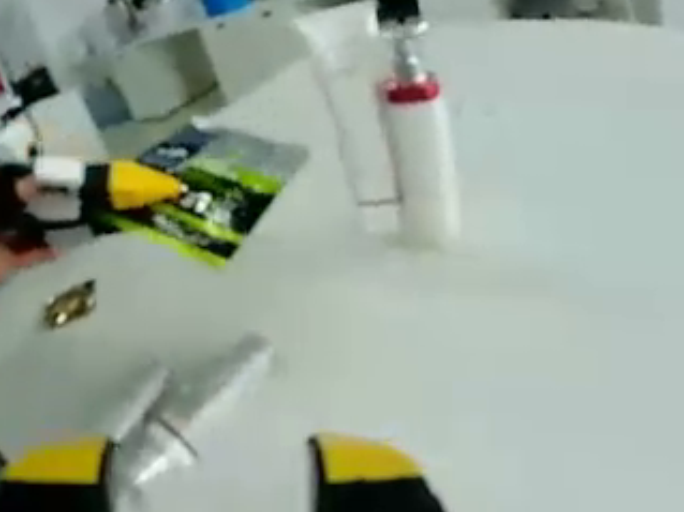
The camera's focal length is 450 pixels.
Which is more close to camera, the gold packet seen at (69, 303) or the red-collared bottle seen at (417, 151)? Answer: red-collared bottle
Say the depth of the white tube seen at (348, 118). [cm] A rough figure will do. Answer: 32
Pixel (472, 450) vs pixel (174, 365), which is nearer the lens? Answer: pixel (472, 450)
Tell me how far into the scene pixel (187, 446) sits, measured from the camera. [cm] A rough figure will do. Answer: 22
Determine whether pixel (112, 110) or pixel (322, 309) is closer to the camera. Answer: pixel (322, 309)
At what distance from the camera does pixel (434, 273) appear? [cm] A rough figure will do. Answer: 33
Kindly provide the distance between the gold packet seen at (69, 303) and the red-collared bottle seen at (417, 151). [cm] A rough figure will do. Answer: 35
